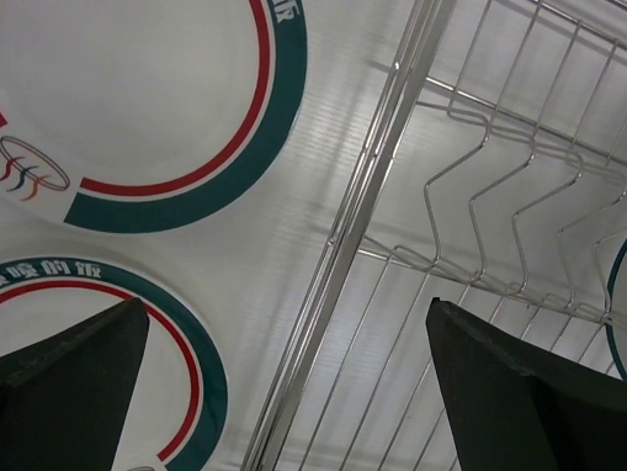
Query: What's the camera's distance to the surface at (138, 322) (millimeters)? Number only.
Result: 139
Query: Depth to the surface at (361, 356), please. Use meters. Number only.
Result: 0.350
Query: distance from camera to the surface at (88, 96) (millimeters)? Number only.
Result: 265
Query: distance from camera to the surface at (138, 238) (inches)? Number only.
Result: 11.7
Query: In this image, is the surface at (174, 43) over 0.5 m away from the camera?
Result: No
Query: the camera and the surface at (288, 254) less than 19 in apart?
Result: Yes
